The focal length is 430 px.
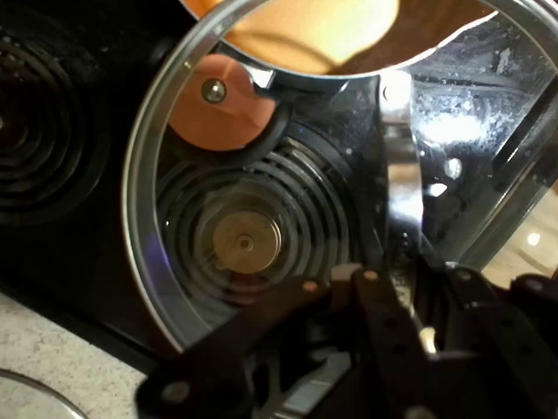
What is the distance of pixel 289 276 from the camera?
0.394m

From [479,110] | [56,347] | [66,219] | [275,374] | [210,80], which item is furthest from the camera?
[56,347]

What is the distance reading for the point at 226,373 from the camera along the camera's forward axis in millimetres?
89

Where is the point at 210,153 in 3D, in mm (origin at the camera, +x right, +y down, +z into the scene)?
(-38, -31, 243)

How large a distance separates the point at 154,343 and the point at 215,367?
1.206 ft

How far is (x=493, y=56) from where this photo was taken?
0.350m

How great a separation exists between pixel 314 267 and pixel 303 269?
0.010 metres

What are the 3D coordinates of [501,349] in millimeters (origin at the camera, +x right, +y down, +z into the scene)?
(46, 29, 85)

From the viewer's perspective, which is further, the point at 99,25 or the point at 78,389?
the point at 78,389

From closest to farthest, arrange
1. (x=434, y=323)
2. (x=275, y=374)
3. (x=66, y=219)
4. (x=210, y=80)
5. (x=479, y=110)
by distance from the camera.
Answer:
(x=275, y=374), (x=434, y=323), (x=210, y=80), (x=479, y=110), (x=66, y=219)

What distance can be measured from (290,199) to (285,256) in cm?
5.2

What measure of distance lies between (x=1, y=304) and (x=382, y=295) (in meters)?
0.506

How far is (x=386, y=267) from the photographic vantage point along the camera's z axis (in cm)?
14.8

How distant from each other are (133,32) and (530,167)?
1.191 ft

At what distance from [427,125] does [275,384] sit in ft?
1.032

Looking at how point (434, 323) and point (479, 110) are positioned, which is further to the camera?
point (479, 110)

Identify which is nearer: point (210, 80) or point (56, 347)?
point (210, 80)

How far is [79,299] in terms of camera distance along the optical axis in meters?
0.425

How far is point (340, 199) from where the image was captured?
0.379 meters

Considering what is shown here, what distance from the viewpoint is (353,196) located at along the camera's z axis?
37.9 centimetres

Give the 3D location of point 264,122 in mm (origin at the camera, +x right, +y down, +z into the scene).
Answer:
(-8, -48, 235)

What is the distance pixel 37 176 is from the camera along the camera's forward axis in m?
0.403

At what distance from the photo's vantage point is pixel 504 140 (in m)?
0.362
